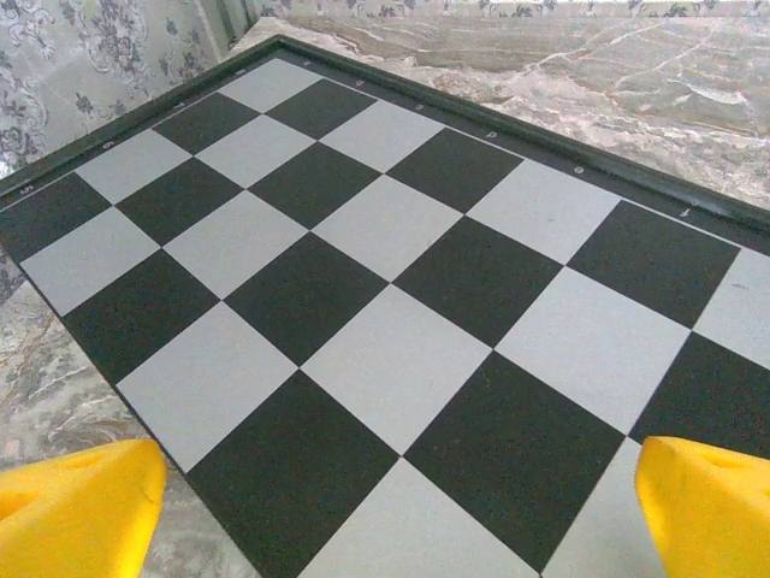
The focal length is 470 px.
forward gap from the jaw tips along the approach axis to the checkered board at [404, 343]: 50mm.
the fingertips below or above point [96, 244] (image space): Below.
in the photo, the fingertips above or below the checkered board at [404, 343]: Below.
